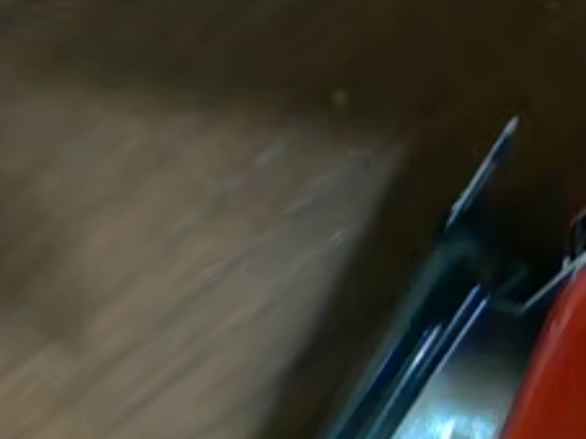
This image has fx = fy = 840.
Camera distance of the spot at pixel [414, 161]? Roughly is fine.
0.10m, roughly.

Report the point-to-point distance between the spot at pixel [336, 76] and the spot at pixel [282, 241]. Roughly is fine.
About 0.02m, straight-line.

Length of the straight line joining the spot at pixel [422, 135] and the spot at pixel [499, 370]? Roughly is fine.
~0.03m

Tell me the distance from the viewpoint to the spot at pixel [336, 76]. Roughly is fine.
0.10m.

